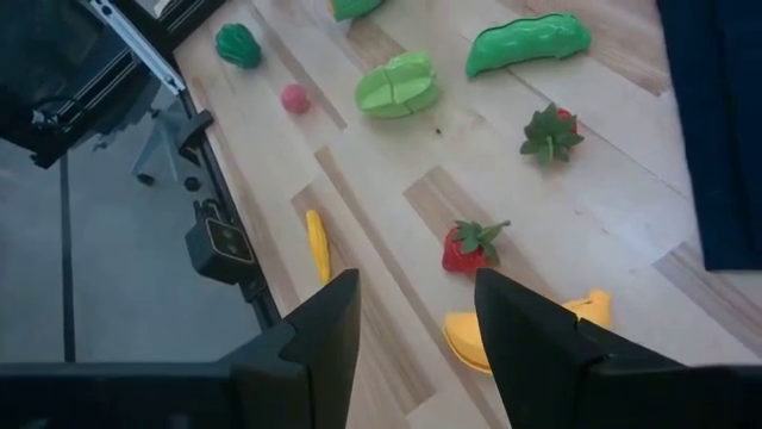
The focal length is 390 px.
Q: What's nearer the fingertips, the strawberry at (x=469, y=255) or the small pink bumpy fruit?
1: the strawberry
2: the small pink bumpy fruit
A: 1
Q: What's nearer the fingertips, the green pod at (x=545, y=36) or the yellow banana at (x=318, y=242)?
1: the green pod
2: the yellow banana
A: 2
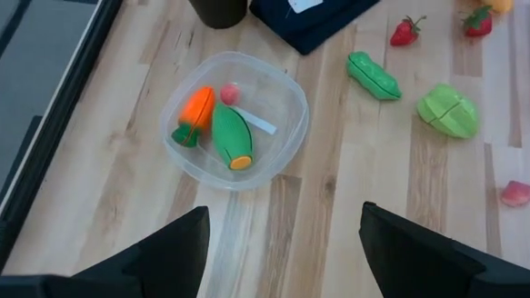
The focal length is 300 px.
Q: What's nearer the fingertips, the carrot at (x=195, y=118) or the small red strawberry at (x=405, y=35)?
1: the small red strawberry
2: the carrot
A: 2
